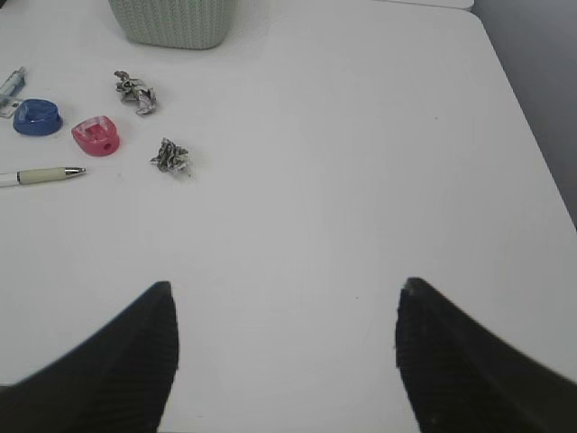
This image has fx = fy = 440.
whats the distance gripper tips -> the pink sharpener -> roughly 372 millimeters
